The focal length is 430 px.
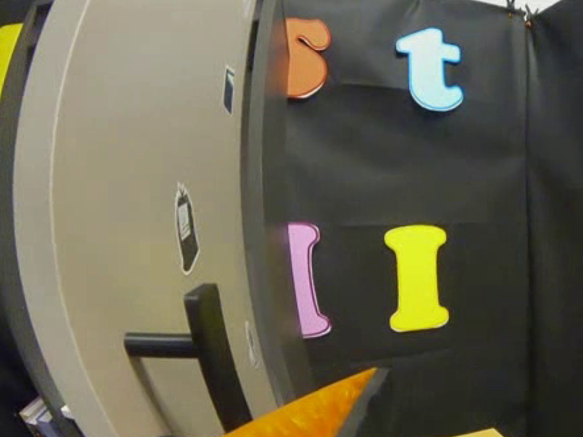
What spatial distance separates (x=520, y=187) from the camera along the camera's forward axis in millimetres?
979

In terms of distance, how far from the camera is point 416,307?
100.0 centimetres

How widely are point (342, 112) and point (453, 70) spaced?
324 mm

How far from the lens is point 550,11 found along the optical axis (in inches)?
32.29

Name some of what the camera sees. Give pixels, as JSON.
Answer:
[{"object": "open door", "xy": [138, 157]}]

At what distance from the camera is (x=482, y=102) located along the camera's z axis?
38.07 inches

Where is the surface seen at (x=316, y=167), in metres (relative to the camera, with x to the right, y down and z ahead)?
(0.056, -0.129, 0.967)

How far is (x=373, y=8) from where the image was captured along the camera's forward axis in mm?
949

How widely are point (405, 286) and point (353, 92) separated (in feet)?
1.78

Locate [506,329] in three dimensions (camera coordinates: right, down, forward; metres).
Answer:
(0.548, 0.358, 1.000)

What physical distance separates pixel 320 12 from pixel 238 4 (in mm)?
694

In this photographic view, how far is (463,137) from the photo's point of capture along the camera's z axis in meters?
0.97

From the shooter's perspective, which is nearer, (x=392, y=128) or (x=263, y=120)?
(x=263, y=120)

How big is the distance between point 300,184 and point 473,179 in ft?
1.42

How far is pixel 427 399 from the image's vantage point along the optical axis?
101.4 cm

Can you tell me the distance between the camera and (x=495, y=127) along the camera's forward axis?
97.1cm

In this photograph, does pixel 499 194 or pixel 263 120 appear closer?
pixel 263 120
